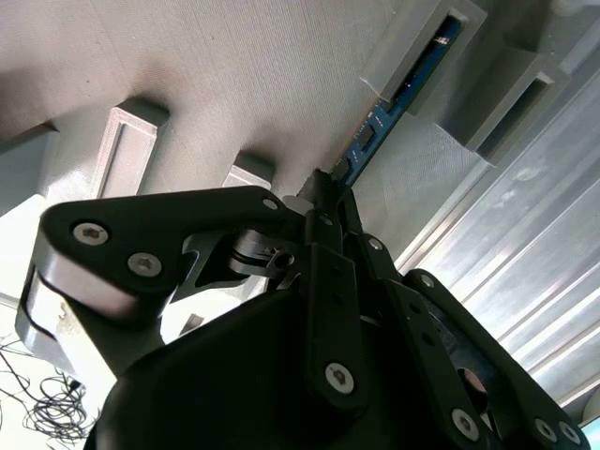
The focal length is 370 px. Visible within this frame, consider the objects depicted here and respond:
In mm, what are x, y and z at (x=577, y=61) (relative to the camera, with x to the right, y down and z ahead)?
(106, -61, 139)

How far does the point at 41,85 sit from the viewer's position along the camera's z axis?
5.51 inches

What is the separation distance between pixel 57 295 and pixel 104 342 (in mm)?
14

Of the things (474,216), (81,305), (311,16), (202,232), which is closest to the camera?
(81,305)

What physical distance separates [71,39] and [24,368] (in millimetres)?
1556

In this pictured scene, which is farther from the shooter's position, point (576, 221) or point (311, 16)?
point (576, 221)

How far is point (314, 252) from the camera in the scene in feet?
0.320

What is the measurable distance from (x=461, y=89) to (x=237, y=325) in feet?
0.395

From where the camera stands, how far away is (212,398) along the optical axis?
0.194 ft

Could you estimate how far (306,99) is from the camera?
0.142m

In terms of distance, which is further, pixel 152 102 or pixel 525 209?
pixel 525 209

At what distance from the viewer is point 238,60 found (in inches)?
5.30

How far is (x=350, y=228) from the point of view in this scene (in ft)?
0.432

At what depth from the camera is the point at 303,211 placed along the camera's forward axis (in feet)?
0.418

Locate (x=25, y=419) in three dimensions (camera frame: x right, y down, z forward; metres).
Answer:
(-1.097, 0.793, 1.477)

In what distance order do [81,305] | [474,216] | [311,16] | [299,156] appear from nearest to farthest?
1. [81,305]
2. [311,16]
3. [299,156]
4. [474,216]

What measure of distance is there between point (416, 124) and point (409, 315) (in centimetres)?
8.5

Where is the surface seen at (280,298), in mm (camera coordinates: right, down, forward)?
(-4, 18, 87)

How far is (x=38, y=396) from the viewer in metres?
1.374

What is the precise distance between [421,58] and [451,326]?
82mm

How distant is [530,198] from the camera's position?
170 millimetres

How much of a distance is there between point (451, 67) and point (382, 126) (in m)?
0.037

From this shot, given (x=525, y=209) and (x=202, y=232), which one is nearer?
(x=202, y=232)
